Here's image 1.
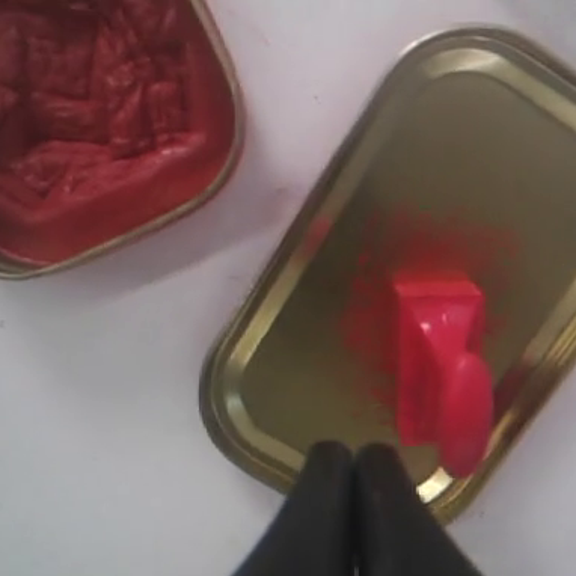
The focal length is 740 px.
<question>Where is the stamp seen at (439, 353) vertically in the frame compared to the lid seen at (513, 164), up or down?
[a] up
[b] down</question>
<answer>b</answer>
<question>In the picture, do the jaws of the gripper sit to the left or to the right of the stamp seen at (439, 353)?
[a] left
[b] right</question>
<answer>a</answer>
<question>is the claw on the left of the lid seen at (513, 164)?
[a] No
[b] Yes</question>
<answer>b</answer>
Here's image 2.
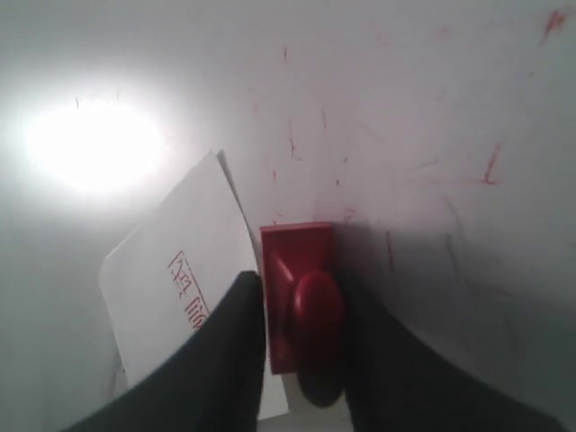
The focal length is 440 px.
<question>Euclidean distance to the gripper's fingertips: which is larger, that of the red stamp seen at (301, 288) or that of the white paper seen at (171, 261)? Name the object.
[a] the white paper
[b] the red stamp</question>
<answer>a</answer>
